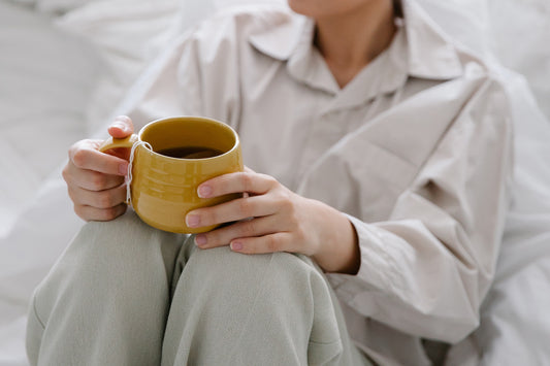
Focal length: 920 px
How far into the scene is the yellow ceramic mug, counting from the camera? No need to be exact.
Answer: around 79 cm
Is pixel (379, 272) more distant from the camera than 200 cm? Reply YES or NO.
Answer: NO
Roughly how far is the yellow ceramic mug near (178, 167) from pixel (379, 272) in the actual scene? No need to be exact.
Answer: around 29 cm
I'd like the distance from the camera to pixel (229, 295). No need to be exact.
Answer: around 87 cm
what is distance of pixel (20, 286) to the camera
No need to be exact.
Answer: around 117 cm
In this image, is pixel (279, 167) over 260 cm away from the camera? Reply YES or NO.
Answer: NO
